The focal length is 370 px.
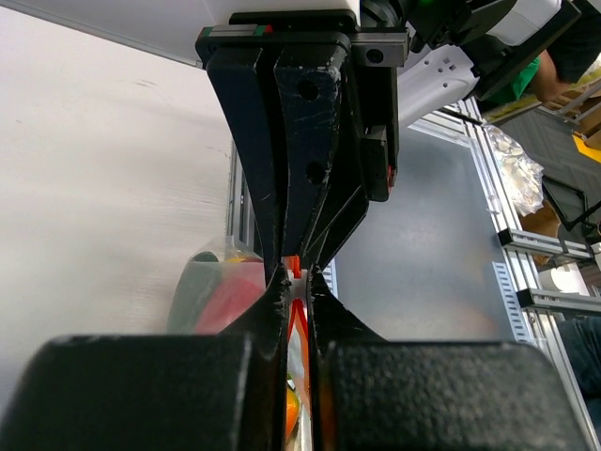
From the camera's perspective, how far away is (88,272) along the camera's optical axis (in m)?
0.384

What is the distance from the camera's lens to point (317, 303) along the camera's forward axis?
101 mm

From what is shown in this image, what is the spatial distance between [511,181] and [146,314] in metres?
1.006

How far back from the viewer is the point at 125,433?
0.028m

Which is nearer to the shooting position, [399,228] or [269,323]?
[269,323]

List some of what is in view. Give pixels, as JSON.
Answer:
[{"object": "zipper", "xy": [301, 315]}]

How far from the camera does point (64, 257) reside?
1.246 ft

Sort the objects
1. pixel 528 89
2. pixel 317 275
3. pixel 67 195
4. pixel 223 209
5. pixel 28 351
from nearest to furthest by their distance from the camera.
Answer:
pixel 317 275
pixel 28 351
pixel 67 195
pixel 223 209
pixel 528 89

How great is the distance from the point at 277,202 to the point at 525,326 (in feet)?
2.133

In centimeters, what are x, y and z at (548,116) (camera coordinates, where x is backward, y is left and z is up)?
(-327.4, -225.4, 96.5)

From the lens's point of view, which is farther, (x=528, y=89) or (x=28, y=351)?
(x=528, y=89)

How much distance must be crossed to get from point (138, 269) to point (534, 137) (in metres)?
3.358

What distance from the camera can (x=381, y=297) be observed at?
0.526m

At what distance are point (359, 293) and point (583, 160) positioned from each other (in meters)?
3.647

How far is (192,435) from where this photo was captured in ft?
0.091

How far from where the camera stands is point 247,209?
50.4cm

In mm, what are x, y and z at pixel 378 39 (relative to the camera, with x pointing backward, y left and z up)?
(-121, -26, 61)

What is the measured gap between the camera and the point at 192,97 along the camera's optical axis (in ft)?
1.822
